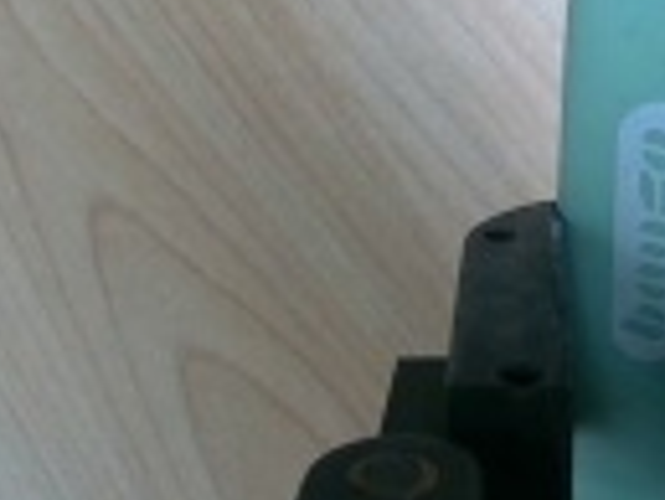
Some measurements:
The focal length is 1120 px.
Operator: Is pixel [641, 182] further back in the scene than pixel [95, 414]? Format: JSON
Robot: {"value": false}
Operator: If I drew a straight line from the point at pixel [652, 229] to pixel [641, 182], how long would it be? I need it in millimeters. Format: JSON
Robot: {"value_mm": 4}
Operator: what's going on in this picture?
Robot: a blurry close-up shows a black gripper part next to a teal-green object with a pale label, over a light wood-grain surface.
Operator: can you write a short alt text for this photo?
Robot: black gripper hardware beside a green object above a pale wooden surface.
Operator: depth of the point at pixel [652, 229]
I need it in millimeters. Format: JSON
Robot: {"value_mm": 94}
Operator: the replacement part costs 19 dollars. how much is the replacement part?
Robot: 19 dollars
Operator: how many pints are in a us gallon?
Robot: there are 8 pints in a us gallon.
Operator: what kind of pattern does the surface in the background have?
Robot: it has a wood grain pattern with curved, arching lines.
